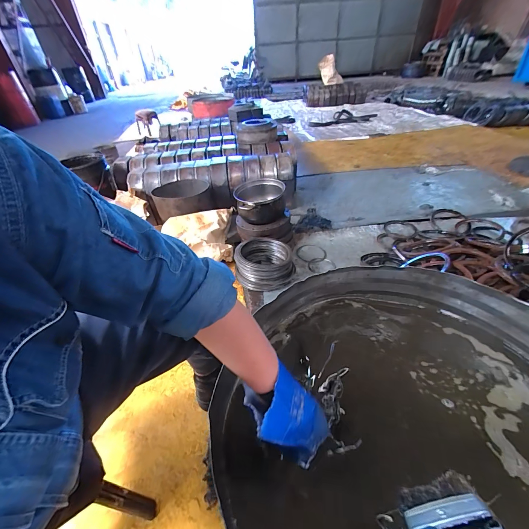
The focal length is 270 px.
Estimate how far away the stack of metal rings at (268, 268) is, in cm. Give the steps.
Endpoints: (235, 264), (294, 265)
Actual size ≈ 24.3 cm
Size in pixels = √((294 − 235)² + (265 − 264)²) = 59 px
Distance = focal length × actual size ÷ size in pixels = 270 × 24.3 ÷ 59 = 111.2 cm
